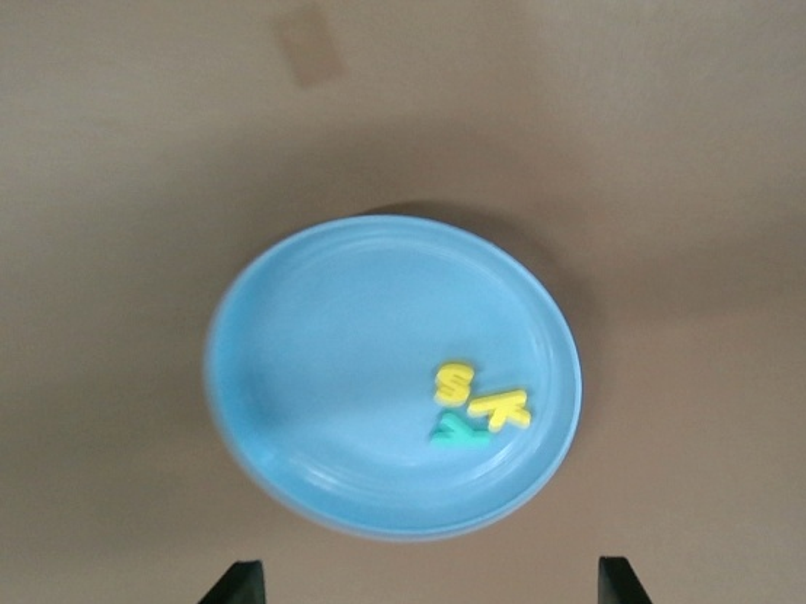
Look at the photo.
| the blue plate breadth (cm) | 19.6 |
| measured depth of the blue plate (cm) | 30.3 |
